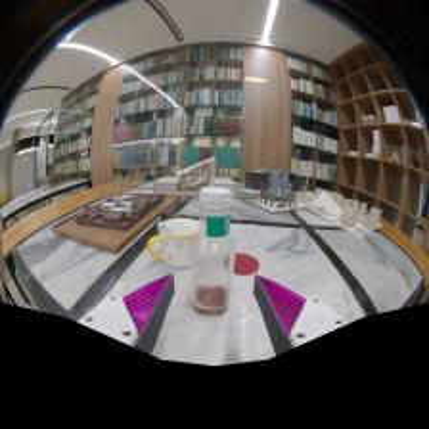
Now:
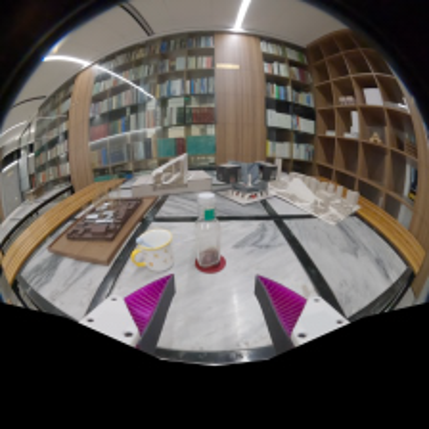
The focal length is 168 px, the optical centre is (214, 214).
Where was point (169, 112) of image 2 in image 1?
[196, 120]
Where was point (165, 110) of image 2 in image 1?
[192, 118]
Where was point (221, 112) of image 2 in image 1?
[248, 125]
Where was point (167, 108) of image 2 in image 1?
[194, 116]
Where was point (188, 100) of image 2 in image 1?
[216, 110]
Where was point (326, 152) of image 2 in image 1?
[348, 173]
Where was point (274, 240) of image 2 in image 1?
[308, 247]
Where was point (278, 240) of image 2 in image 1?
[312, 247]
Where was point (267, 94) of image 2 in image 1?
[293, 111]
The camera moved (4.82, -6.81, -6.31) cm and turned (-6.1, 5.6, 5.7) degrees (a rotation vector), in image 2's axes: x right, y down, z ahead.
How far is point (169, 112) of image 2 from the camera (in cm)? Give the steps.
In image 1: (196, 120)
Lens distortion: too large to triangulate
Depth: about 212.1 cm
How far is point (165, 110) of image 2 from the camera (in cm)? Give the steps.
In image 1: (192, 118)
Lens distortion: too large to triangulate
Depth: about 212.6 cm
